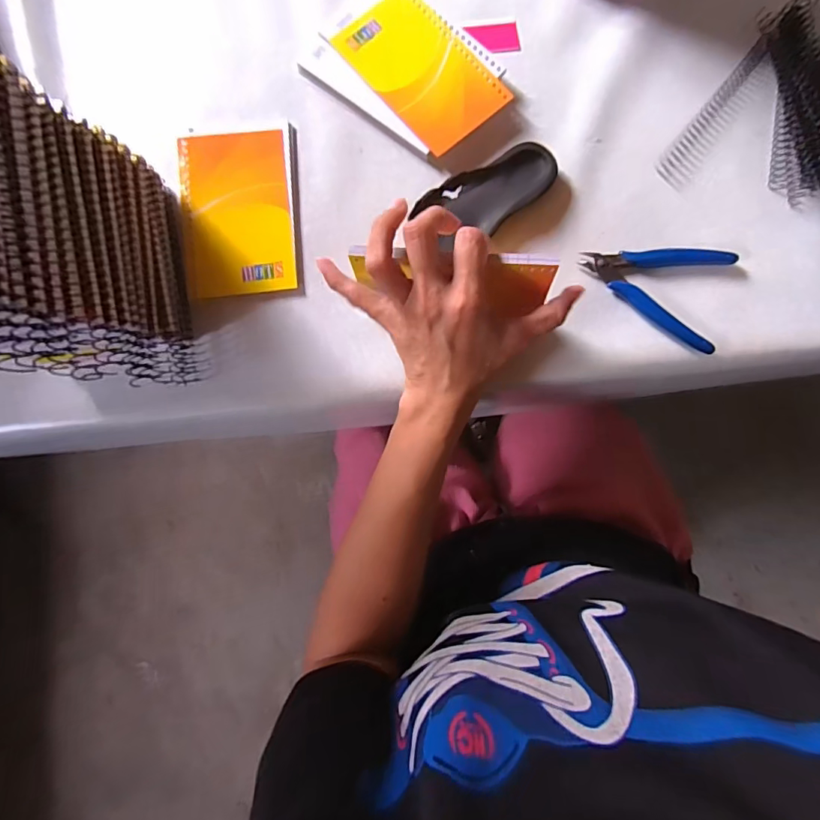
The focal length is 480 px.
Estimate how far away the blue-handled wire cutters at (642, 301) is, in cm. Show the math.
Opposite edges: (580, 262), (738, 262)
Real size ~ 12.7 cm
Size in the image = 738 - 580 = 158 px
Depth = focal length * real size / size in the image = 480 * 12.7 / 158 = 38.6 cm
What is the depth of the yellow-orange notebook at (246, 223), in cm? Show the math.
Opposite edges: (241, 131), (241, 296)
Real size ~ 12.8 cm
Size in the image = 296 - 131 = 165 px
Depth = focal length * real size / size in the image = 480 * 12.8 / 165 = 37.2 cm
